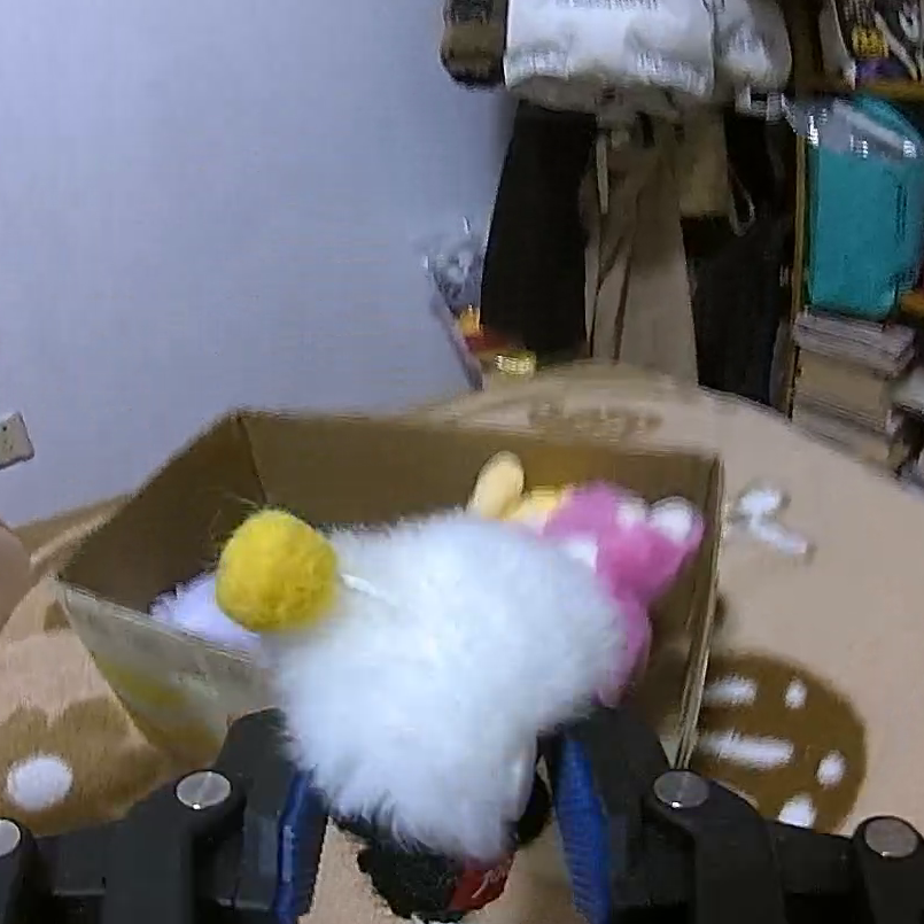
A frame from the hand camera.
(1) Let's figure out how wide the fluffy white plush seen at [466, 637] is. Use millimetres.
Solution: 36mm
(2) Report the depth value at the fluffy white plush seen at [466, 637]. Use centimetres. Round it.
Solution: 10cm
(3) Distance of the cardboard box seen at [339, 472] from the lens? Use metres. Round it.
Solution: 0.36m
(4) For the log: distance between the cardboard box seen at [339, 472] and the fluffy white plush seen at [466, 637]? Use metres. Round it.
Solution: 0.26m
